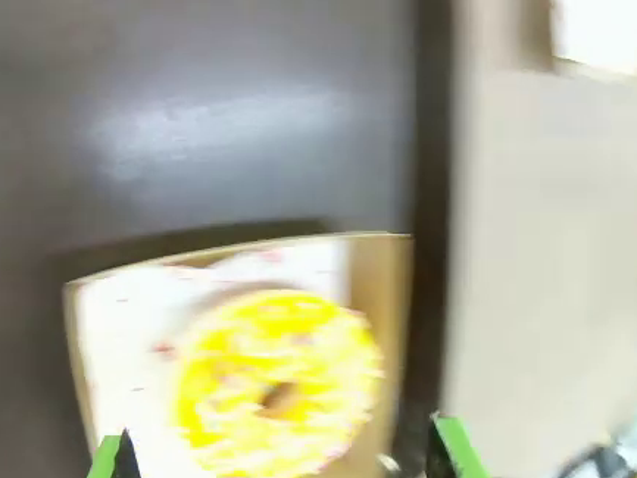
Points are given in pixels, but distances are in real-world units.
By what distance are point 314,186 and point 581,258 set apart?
228mm

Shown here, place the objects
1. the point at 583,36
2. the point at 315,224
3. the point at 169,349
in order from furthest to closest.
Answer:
the point at 583,36 > the point at 315,224 > the point at 169,349

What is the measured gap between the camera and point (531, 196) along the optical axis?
318 mm

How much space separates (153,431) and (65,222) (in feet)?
0.33

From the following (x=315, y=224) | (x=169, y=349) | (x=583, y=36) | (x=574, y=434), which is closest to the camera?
(x=169, y=349)

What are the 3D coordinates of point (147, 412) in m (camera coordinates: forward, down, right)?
(0.216, 0.075, -0.074)

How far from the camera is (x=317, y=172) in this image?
24.5cm

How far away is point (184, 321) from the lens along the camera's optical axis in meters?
0.22

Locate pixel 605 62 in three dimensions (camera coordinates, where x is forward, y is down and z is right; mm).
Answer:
(317, -123, 197)

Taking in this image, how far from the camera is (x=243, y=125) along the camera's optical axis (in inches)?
8.85

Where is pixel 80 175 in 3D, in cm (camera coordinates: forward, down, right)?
(20.0, -2.7, -9.6)

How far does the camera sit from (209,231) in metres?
0.23

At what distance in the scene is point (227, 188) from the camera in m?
0.23

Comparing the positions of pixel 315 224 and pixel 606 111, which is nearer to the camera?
pixel 315 224

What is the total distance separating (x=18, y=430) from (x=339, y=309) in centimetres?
16.0

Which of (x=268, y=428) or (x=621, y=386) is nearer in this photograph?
(x=268, y=428)

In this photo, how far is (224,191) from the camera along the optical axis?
22.8 centimetres

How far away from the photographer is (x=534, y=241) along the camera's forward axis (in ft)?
1.08

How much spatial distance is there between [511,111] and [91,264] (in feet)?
0.78

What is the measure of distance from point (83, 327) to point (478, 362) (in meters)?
0.25

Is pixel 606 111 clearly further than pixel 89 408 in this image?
Yes

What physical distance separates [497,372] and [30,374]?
0.950 feet

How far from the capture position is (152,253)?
22.1 centimetres
